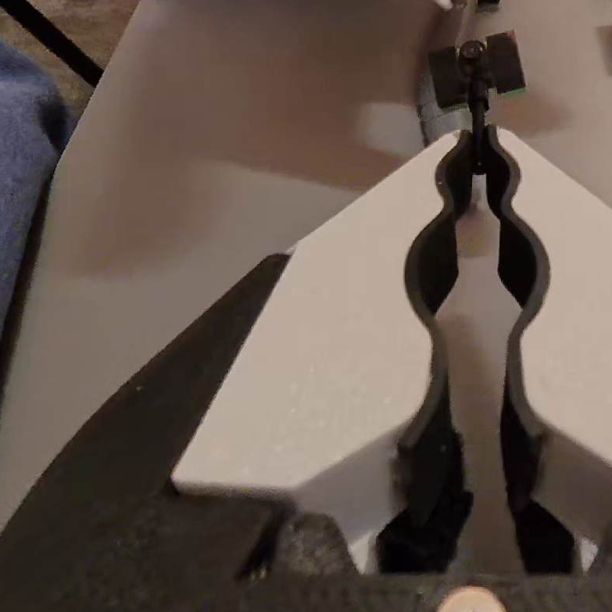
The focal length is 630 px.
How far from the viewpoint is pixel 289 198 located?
234mm

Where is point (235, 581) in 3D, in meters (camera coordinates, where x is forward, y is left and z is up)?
(0.065, 0.005, -0.024)

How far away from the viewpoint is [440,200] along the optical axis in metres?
0.102

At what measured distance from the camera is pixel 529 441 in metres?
0.071

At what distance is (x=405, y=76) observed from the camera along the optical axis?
0.232 m

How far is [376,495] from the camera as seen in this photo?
74 mm

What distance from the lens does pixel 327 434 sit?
7.4 centimetres

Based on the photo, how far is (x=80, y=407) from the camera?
23.8cm

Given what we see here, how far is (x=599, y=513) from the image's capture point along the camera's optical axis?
68mm

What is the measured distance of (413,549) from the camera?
0.176m

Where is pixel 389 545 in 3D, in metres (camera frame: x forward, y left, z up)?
(0.178, -0.024, -0.061)
